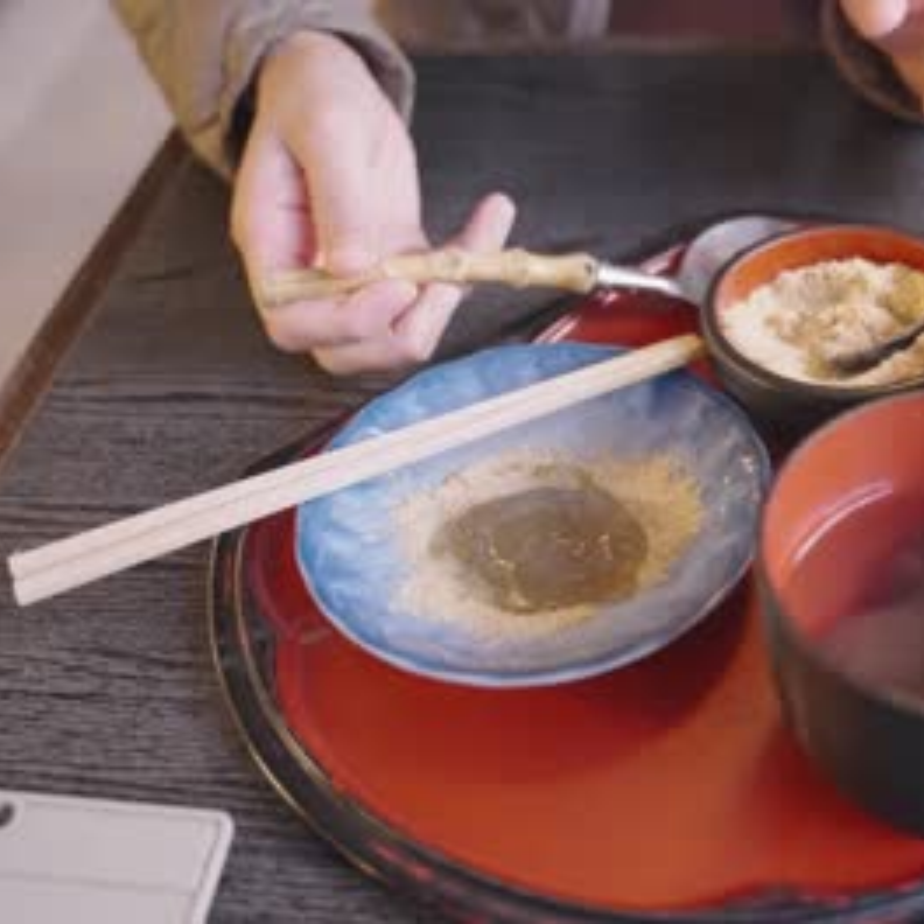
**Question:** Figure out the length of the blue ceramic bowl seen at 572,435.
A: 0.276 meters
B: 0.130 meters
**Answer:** B

